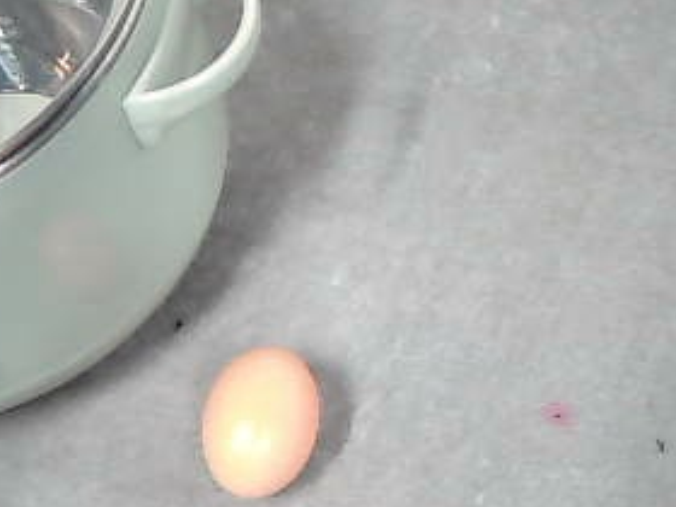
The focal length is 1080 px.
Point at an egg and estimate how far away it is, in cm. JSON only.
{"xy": [261, 416], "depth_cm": 38.9}
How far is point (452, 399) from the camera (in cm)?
41.9
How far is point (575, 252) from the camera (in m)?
0.440
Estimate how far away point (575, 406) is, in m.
0.408
